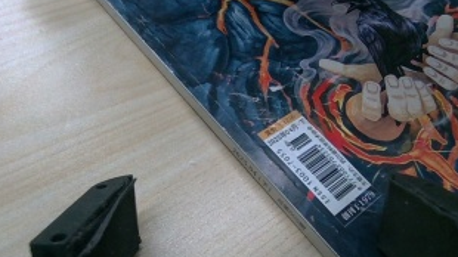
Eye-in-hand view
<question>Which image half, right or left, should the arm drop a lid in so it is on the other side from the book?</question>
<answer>Left.</answer>
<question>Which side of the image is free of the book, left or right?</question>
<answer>Left.</answer>
